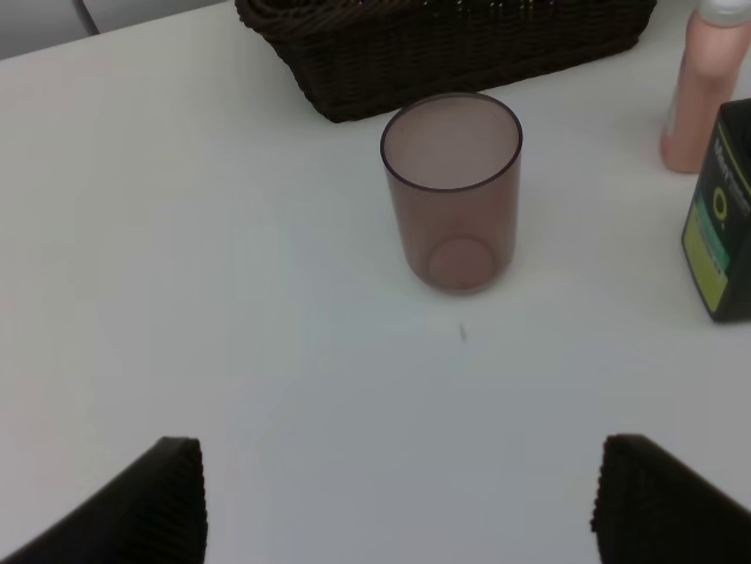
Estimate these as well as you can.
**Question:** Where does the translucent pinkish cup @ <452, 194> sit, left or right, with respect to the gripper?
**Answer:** right

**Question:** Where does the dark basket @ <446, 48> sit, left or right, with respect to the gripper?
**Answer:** right

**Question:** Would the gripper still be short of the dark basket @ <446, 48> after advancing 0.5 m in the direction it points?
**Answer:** no

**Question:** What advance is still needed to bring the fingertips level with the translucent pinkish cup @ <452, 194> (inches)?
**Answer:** 8.4

